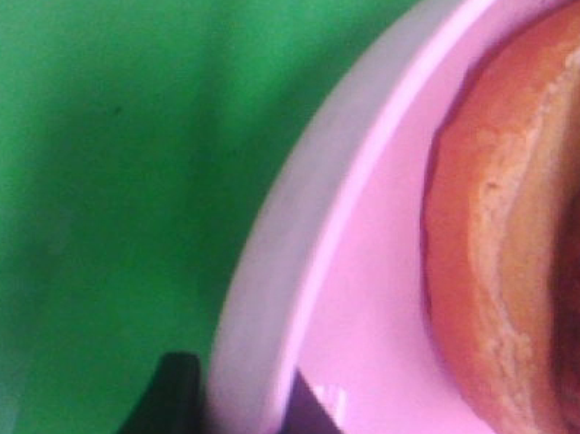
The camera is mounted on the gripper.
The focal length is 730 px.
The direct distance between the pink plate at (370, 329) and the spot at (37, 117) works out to 7.7 cm.
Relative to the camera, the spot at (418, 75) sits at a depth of 9.7 cm.
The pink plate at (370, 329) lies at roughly 14.3 cm from the camera.
